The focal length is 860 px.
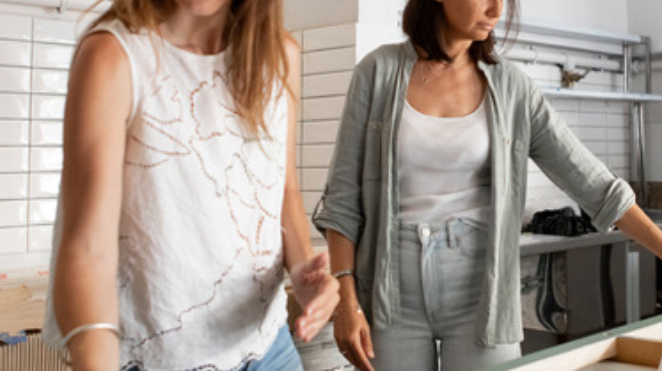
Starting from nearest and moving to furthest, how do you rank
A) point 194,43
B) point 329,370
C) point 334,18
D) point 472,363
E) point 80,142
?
point 80,142 < point 194,43 < point 472,363 < point 329,370 < point 334,18

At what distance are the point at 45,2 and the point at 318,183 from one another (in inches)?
33.8

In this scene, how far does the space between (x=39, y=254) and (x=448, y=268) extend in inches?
49.7

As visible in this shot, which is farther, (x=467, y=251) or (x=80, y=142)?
(x=467, y=251)

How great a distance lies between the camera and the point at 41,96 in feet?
7.41

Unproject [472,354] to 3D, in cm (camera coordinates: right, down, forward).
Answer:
(23, 28, 141)

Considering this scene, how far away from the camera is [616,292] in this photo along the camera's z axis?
289cm

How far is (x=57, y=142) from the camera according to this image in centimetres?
229

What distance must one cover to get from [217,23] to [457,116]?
0.59m

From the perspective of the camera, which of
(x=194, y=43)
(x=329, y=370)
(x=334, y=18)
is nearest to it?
(x=194, y=43)

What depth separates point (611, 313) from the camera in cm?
286

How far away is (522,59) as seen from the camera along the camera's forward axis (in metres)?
3.36

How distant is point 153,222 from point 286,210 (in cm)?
23

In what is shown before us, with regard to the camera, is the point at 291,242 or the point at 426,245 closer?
the point at 291,242

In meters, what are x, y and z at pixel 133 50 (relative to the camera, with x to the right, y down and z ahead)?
(-0.20, -0.14, 0.91)

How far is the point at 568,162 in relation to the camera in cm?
155

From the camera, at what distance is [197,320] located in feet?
3.05

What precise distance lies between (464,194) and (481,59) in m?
0.27

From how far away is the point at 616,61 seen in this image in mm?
3862

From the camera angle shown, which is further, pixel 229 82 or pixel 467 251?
pixel 467 251

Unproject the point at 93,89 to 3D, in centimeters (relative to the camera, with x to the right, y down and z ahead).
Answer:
(-22, -9, 86)

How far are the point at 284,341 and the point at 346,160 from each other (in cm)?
50

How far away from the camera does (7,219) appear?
7.29 ft
